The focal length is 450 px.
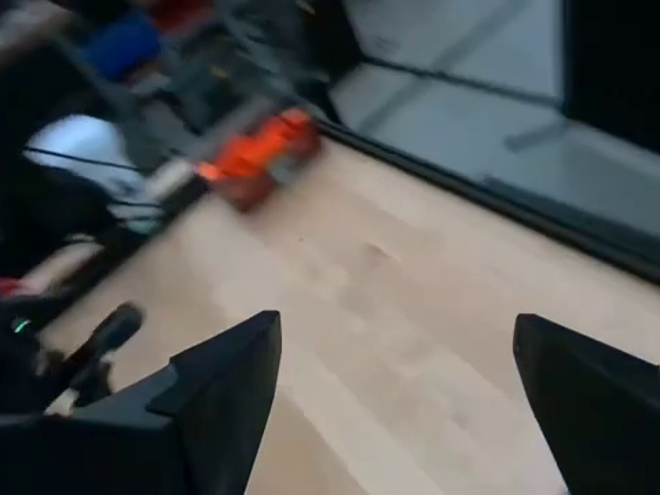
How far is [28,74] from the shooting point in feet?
8.164

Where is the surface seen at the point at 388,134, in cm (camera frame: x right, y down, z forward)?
(29.0, -55.7, 216.8)

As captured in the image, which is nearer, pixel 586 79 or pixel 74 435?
pixel 74 435

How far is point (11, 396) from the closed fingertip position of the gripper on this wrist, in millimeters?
342

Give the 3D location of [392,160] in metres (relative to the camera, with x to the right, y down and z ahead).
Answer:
(0.089, -0.123, 0.621)

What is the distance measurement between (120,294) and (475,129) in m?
1.654

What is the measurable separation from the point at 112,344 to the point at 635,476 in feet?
1.251

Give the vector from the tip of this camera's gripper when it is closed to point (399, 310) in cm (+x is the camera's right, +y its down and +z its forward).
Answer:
(5.6, 4.8, 36.1)

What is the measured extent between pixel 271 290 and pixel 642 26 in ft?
4.350

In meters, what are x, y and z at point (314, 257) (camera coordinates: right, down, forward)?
(-0.019, 0.013, 0.577)

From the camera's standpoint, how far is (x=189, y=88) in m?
2.291

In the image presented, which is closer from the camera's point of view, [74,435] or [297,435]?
[74,435]

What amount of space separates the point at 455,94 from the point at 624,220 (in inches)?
43.32

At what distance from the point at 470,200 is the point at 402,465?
0.304m

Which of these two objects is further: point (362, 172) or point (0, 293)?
point (0, 293)

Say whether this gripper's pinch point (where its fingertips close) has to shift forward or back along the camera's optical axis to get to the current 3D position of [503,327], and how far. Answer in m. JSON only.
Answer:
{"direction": "forward", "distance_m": 0.297}

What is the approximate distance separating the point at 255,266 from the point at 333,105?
1.318 ft

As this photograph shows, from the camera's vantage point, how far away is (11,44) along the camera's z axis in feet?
7.887

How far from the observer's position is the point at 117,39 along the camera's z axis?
3.404m

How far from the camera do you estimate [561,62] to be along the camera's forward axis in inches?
59.87

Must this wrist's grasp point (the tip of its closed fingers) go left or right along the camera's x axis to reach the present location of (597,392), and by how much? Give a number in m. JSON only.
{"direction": "right", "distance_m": 0.028}

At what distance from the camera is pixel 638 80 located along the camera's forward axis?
51.33 inches

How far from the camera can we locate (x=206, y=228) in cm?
72.3

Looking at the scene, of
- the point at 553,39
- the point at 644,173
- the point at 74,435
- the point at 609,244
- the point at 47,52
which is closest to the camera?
the point at 74,435

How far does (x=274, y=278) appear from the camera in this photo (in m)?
0.584

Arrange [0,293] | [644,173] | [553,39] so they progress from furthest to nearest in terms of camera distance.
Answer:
1. [553,39]
2. [644,173]
3. [0,293]

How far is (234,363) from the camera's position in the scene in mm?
76
